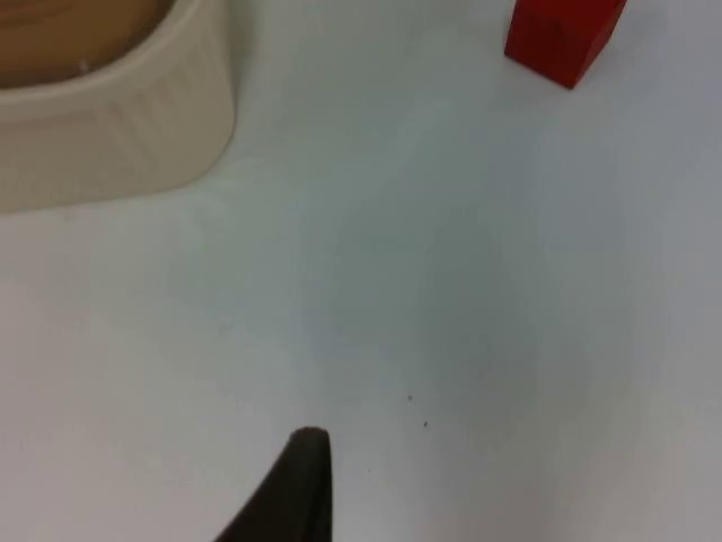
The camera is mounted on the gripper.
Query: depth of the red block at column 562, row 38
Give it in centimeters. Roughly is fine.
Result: 40
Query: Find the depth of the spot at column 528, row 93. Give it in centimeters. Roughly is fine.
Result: 44
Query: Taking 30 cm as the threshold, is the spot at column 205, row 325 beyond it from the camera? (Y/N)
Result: Y.
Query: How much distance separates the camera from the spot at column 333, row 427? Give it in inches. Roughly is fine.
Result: 15
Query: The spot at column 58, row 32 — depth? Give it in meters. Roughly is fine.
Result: 0.31
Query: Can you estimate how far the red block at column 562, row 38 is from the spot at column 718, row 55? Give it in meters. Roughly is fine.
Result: 0.12
